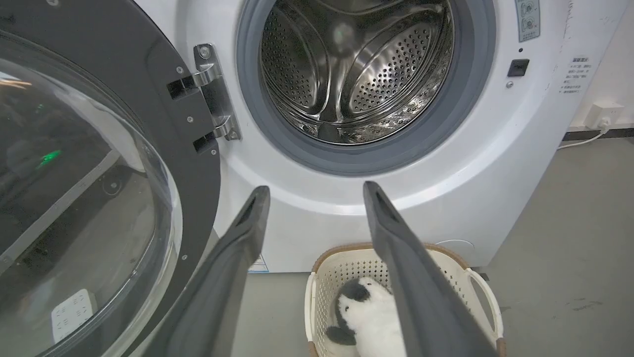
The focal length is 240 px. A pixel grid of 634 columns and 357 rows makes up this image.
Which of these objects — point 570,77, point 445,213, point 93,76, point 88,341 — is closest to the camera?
point 93,76

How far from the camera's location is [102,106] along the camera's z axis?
224 mm

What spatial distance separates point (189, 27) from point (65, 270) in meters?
0.317

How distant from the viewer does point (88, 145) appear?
229 millimetres

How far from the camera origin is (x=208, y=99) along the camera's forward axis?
0.348m

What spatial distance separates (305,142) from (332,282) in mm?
316

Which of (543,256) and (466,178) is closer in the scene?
(466,178)

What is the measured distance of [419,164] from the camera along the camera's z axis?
0.411 m

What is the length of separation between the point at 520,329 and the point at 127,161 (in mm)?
749

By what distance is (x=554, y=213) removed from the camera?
68.4 cm

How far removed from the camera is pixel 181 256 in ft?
1.079

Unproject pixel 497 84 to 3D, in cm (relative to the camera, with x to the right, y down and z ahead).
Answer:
(25.2, -12.1, 32.4)

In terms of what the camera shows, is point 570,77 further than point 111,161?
Yes

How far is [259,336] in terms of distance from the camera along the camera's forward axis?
20.80 inches

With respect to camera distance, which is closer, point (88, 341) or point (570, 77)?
point (88, 341)

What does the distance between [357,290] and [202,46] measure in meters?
0.496

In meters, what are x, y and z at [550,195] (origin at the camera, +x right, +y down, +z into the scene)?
(0.754, 0.074, 0.737)

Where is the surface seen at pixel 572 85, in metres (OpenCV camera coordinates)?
(0.341, -0.114, 0.298)

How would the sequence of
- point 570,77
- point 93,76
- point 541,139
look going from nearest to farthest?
1. point 93,76
2. point 570,77
3. point 541,139

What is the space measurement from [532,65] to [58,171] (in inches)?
21.96

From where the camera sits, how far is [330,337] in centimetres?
48.0

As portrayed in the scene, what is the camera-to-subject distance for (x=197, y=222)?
0.345 metres
